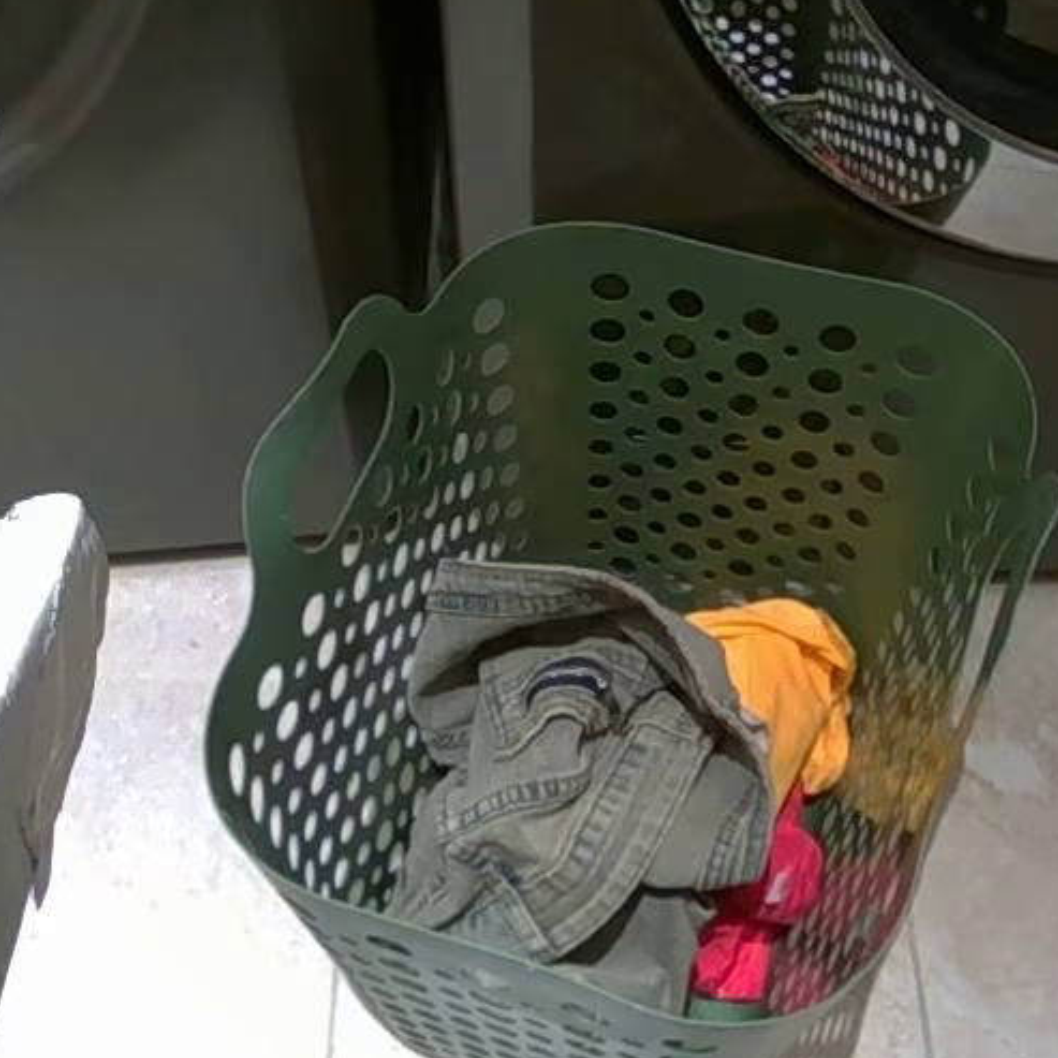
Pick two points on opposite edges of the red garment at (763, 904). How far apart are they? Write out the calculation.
Physical size ≈ 11.2 cm
Opposite edges: (715, 998), (805, 825)
Apparent size = √((805 − 715)² + (998 − 825)²) = 195 px
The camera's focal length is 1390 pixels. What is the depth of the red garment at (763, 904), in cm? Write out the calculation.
Depth = focal length × physical size ÷ apparent size = 1390 × 11.2 ÷ 195 = 79.8 cm
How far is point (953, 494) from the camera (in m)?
0.711
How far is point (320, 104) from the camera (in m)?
0.684
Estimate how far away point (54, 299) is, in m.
0.765
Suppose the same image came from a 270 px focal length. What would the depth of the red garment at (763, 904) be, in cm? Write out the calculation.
Depth = focal length × physical size ÷ apparent size = 270 × 11.2 ÷ 195 = 15.5 cm
